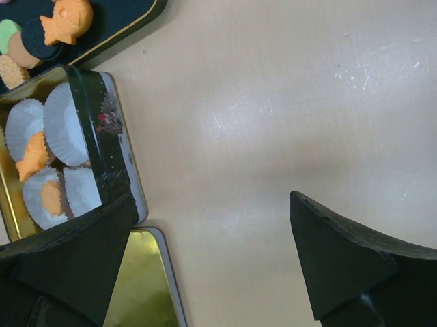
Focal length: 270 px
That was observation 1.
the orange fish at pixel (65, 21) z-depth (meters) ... 0.269
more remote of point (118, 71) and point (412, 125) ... point (118, 71)
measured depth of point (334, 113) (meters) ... 0.209
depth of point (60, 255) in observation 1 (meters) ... 0.082
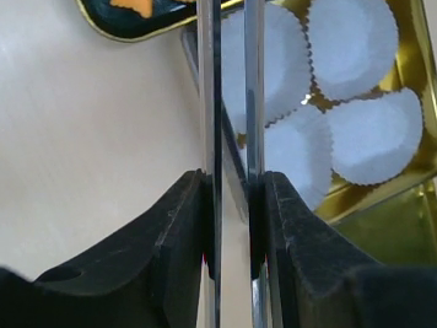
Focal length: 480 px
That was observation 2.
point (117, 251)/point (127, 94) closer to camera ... point (117, 251)
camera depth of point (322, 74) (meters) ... 0.372
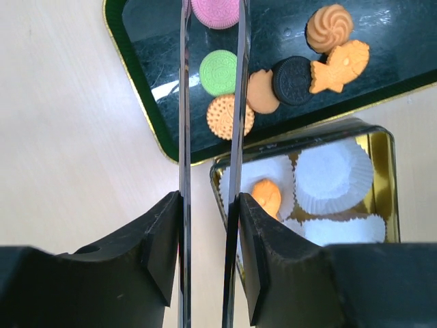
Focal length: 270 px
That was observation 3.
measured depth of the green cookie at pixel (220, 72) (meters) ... 0.260
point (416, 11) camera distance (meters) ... 0.245
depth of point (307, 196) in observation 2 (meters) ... 0.380
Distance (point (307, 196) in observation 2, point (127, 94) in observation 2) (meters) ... 0.158
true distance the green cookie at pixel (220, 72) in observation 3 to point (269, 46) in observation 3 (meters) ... 0.054
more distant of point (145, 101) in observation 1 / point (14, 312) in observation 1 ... point (145, 101) in observation 1
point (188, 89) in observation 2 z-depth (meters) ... 0.354
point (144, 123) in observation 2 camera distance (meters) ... 0.351
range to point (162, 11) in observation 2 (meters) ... 0.332
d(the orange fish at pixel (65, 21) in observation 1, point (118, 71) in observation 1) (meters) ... 0.069
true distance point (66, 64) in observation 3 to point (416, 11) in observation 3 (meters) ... 0.346
